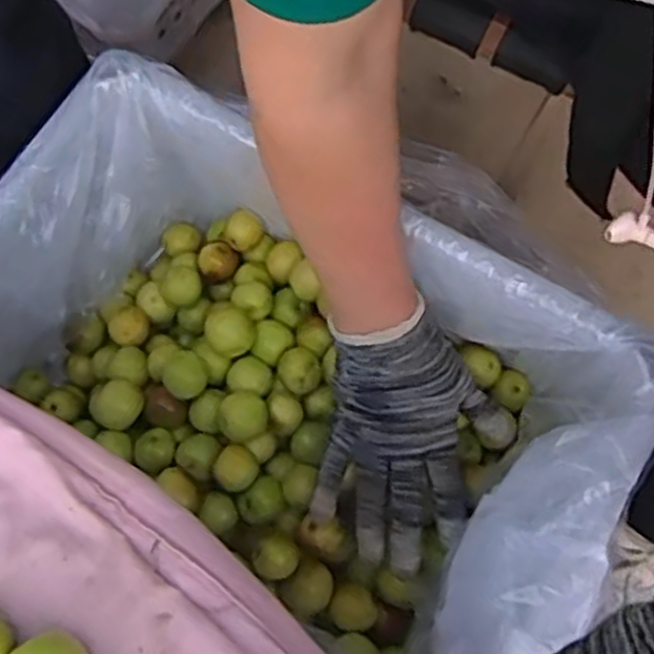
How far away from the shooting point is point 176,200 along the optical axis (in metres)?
0.592

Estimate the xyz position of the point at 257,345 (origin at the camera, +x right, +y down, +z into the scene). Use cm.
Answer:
(-5.2, 1.3, 56.7)

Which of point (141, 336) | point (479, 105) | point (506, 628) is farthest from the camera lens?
point (479, 105)

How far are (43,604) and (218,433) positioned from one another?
0.259 m

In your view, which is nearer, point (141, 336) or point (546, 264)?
point (546, 264)

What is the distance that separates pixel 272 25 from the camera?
0.292 m

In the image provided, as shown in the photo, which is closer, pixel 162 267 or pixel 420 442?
pixel 420 442

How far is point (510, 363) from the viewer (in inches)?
23.02

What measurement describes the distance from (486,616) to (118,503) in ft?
0.689

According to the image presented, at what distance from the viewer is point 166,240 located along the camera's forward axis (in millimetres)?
631

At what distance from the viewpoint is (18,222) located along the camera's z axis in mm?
495

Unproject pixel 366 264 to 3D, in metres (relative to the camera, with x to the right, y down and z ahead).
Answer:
(0.021, -0.034, 0.436)

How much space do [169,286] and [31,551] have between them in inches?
11.97

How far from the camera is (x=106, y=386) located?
1.810ft

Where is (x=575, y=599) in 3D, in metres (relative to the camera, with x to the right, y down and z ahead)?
(0.125, 0.139, 0.415)

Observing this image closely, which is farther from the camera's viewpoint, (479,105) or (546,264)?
(479,105)

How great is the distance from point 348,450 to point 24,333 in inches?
10.06

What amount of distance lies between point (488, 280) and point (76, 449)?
0.875 ft

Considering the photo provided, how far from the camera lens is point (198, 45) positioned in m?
0.761

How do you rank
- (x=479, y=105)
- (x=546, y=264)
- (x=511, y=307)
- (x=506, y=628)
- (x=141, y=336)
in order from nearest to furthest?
1. (x=506, y=628)
2. (x=511, y=307)
3. (x=546, y=264)
4. (x=141, y=336)
5. (x=479, y=105)

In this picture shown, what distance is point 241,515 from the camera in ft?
1.786

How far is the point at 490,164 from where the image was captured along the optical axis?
776mm

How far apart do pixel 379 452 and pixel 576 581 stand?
0.142m
